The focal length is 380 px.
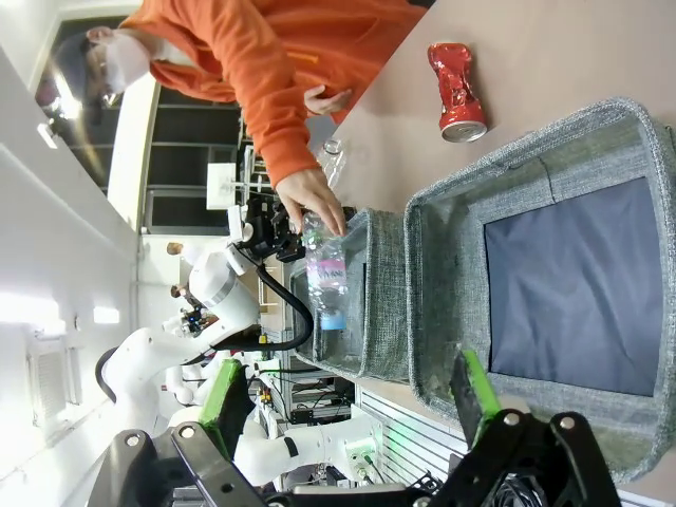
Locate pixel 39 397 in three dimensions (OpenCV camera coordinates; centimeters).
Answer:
(-208.8, 94.7, 196.2)

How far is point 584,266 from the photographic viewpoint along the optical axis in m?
0.27

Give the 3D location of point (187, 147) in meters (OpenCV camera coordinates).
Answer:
(-2.306, -1.740, 5.342)

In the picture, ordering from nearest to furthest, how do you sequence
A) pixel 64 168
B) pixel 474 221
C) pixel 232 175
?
1. pixel 474 221
2. pixel 64 168
3. pixel 232 175

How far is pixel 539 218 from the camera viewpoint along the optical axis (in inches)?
12.57

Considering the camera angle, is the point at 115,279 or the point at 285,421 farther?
the point at 115,279

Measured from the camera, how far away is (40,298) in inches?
87.50

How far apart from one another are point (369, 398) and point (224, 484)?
3.353ft

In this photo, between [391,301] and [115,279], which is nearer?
[391,301]

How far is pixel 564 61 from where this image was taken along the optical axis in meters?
0.27

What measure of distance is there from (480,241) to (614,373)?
0.20 m

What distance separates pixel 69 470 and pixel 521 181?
3.32 m

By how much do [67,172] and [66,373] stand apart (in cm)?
173.8

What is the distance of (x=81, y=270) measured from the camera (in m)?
3.12

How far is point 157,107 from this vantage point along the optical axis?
5.22 m

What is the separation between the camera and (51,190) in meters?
2.45

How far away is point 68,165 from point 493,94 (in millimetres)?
3585

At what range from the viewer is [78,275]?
3.02 meters

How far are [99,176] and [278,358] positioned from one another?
3.93 m

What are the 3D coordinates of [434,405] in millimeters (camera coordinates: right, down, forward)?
(95, 142, 355)

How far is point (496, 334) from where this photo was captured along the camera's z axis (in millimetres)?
375

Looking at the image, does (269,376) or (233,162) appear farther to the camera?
(233,162)

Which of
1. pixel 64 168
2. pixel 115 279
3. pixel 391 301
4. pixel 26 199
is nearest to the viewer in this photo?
pixel 391 301
